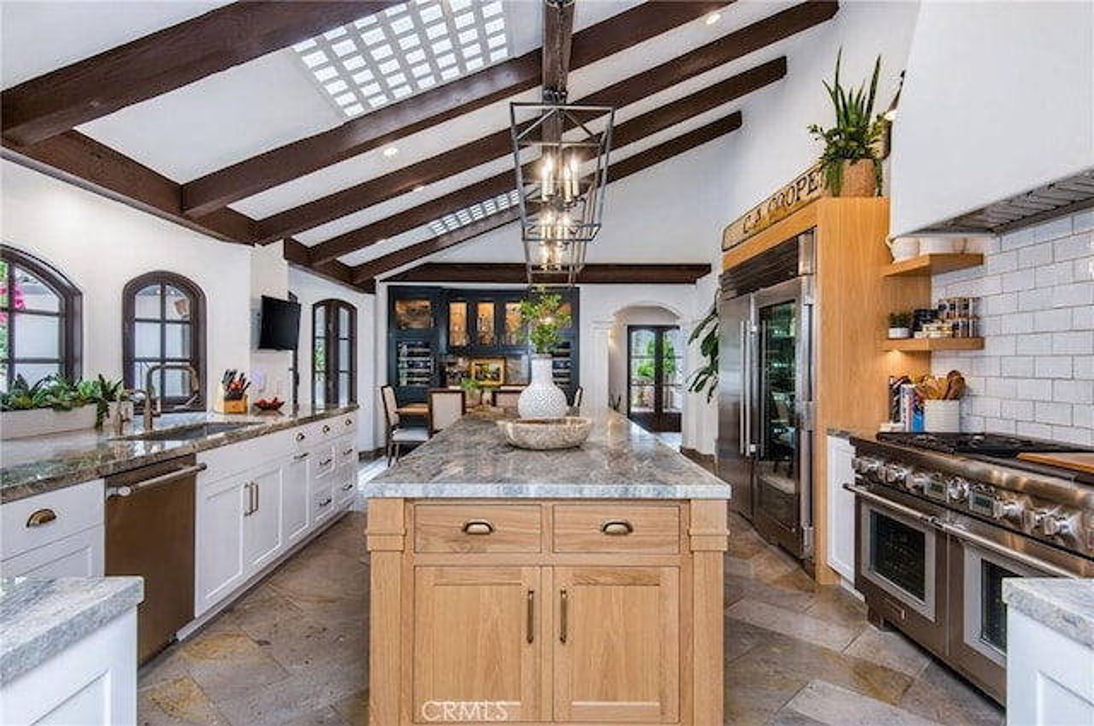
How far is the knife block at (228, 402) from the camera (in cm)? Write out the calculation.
Opposite edges: (214, 399), (248, 399)
True span ≈ 23.3 cm
Span in the image = 248 − 214 = 34 px
Focal length ≈ 580 px
Distance = focal length × true span / span in the image = 580 × 23.3 / 34 = 397.5 cm
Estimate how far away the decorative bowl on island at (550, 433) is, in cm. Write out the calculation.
Opposite edges: (500, 433), (591, 430)
True span ≈ 37.0 cm
Span in the image = √((591 − 500)² + (433 − 430)²) = 91 px
Distance = focal length × true span / span in the image = 580 × 37.0 / 91 = 235.8 cm
